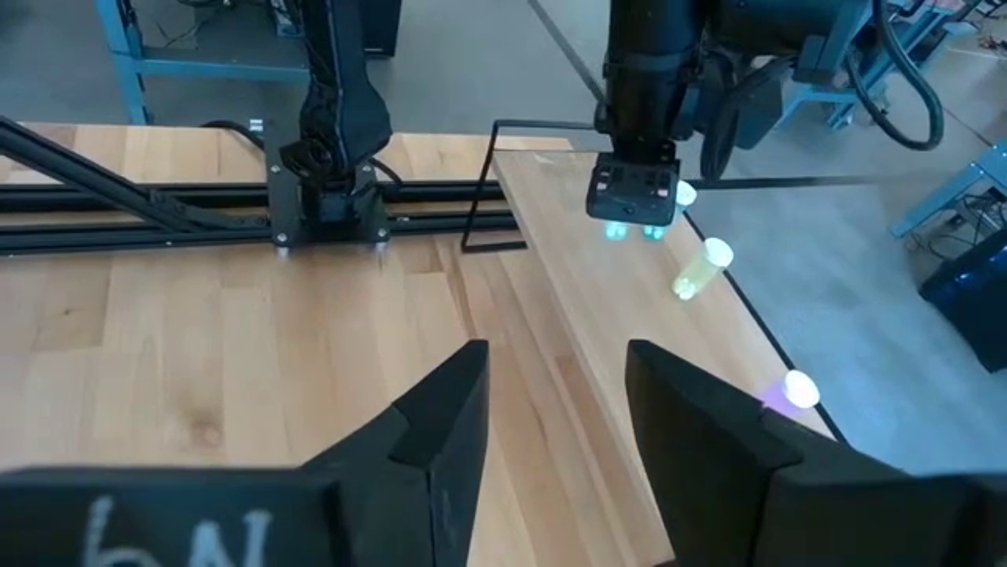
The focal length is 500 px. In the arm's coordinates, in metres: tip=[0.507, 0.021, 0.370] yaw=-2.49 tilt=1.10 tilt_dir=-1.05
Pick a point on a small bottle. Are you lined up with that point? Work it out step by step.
Small bottle: at (708, 265)
Spot straight below the gripper: below the image
Error right in the image ≈ 0.222 m
Error up in the image ≈ 0.243 m
Image right, in the arm's axes = (cos(yaw), sin(yaw)) = (cos(-2.49), sin(-2.49)) = (-0.795, -0.606)
Image up, in the arm's axes = (-sin(yaw), cos(yaw)) = (0.606, -0.795)
Move = error right × image right + error up × image up = 0.222 × (-0.795, -0.606) + 0.243 × (0.606, -0.795) = (-0.029, -0.328) m
Target = tip + move = (0.507, 0.021) + (-0.029, -0.328) = (0.478, -0.307) m
Length of the move = √((-0.029)² + (-0.328)²) = 0.329 m
Lined up (within 0.02 m)? 0.329 ≥ 0.02, so no
